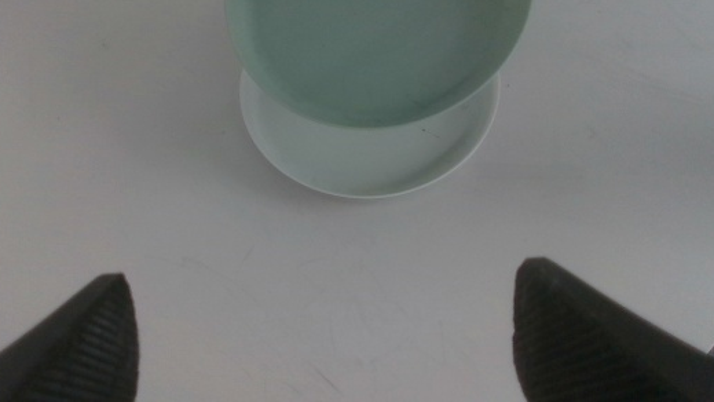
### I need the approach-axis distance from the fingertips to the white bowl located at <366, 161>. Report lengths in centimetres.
31.2

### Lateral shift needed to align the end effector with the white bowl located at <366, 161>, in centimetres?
right 3.7

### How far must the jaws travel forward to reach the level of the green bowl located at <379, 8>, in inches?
12.4

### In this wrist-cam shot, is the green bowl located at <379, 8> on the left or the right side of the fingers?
right

